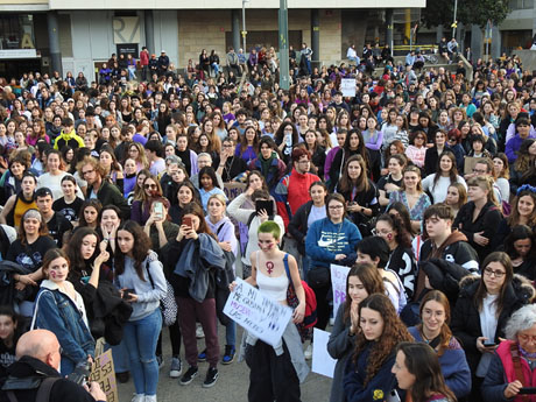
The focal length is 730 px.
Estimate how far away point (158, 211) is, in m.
6.344
